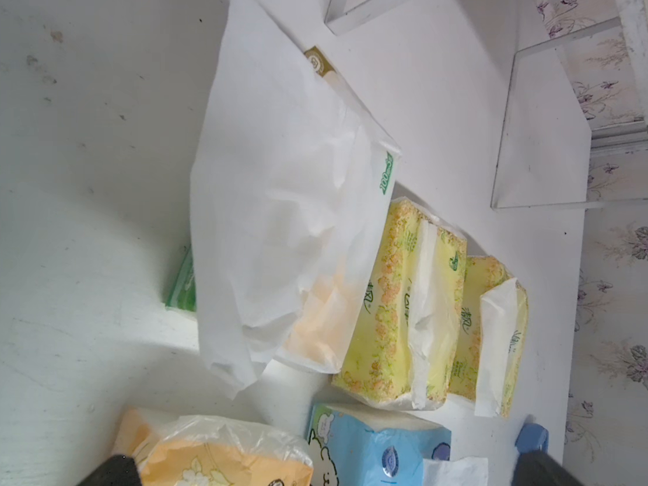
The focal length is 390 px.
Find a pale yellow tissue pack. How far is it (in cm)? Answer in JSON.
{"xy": [393, 373], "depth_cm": 24.3}
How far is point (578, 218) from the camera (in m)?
0.715
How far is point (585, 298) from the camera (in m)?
0.783
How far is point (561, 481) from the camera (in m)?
0.082
